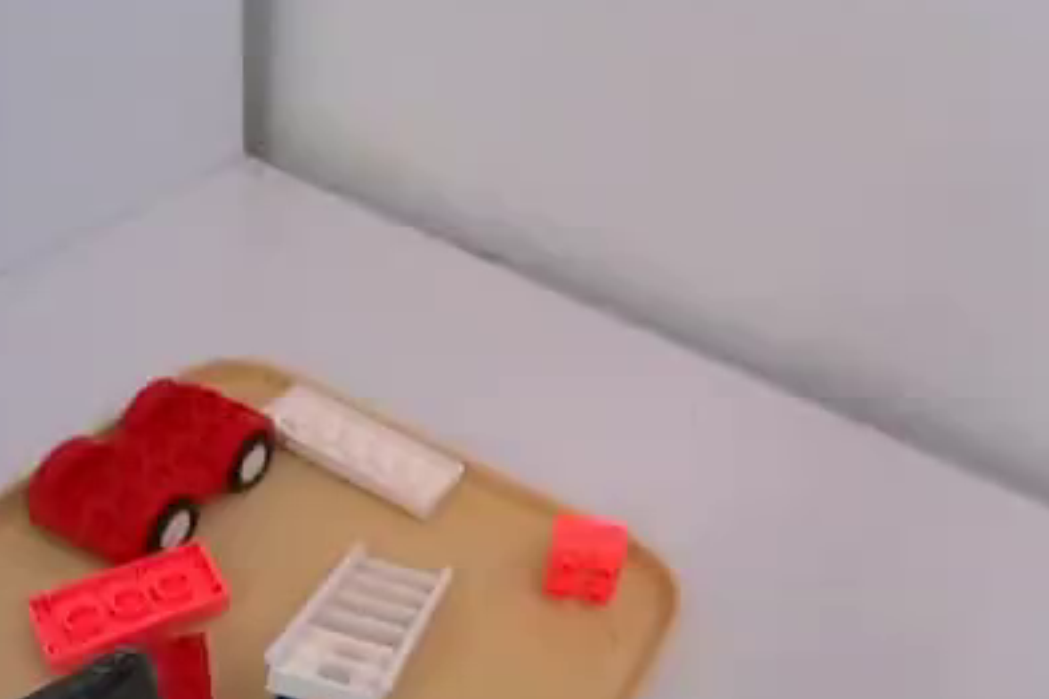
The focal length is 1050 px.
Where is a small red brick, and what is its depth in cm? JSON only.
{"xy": [585, 561], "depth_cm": 44.5}
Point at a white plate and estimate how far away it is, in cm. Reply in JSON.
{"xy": [364, 446], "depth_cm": 49.0}
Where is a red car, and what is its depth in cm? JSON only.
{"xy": [153, 468], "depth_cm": 42.9}
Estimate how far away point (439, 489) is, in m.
0.479
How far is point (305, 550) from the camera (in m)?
0.447
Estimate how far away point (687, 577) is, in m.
0.490
